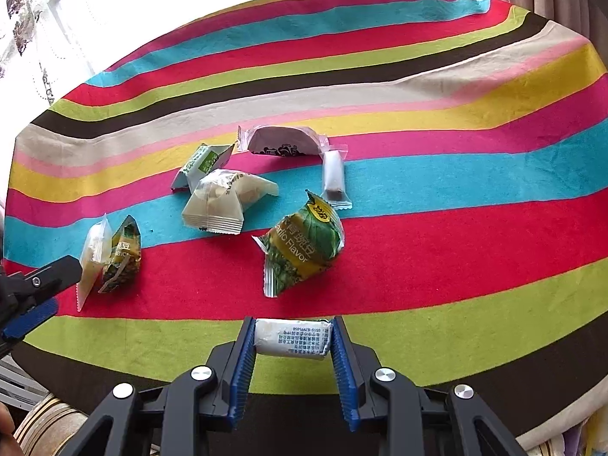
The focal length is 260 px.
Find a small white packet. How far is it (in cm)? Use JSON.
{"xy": [294, 338], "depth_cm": 11.0}
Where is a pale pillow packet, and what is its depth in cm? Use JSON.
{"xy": [223, 201], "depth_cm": 17.7}
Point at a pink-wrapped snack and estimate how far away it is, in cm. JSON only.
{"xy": [281, 142], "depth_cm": 21.9}
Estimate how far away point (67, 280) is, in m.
0.116
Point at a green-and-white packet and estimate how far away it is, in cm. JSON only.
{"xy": [202, 165], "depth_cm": 21.1}
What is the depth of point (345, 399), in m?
0.077
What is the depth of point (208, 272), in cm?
18.2
